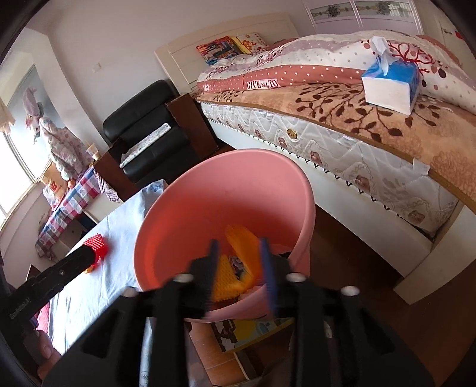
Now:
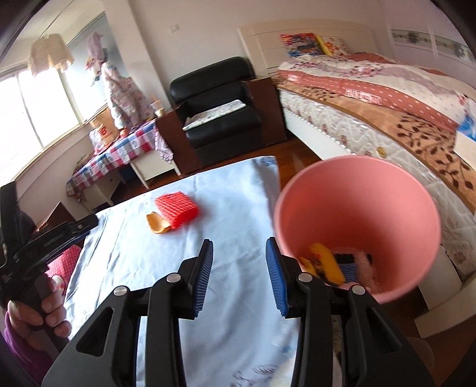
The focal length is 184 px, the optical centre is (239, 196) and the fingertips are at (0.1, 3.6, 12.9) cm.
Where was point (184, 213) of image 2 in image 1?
[97, 252]
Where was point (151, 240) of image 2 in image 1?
[85, 279]
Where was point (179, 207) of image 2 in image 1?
[92, 248]
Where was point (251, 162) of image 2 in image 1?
[141, 192]
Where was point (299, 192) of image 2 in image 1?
[167, 211]
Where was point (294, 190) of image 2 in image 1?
[157, 211]
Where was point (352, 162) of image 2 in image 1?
[222, 161]
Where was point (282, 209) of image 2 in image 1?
[140, 235]
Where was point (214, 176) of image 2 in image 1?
[119, 212]
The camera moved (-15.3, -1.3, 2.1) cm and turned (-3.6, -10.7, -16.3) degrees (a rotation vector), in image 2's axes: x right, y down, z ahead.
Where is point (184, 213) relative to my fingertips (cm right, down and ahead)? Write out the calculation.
Same point in image 1: (97, 252)
Lens distortion: too large to triangulate
Depth ≈ 29.9 cm
Right of the camera ≈ -9.1 cm
Down from the camera ≈ 2.9 cm
From the fingertips = (right, down, depth) − fingertips = (-9.1, 2.9, 29.9) − (0.1, 3.6, 12.9) = (-9.2, -0.7, 17.0) cm
Between the fingers? no
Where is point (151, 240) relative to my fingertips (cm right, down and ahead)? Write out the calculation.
Same point in image 1: (85, 279)
Lens distortion: too large to triangulate
Depth ≈ 31.4 cm
Right of the camera ≈ -16.6 cm
Down from the camera ≈ 8.5 cm
From the fingertips = (right, down, depth) − fingertips = (-16.6, 8.5, 31.4) − (0.1, 3.6, 12.9) = (-16.7, 4.9, 18.5) cm
Between the fingers? no
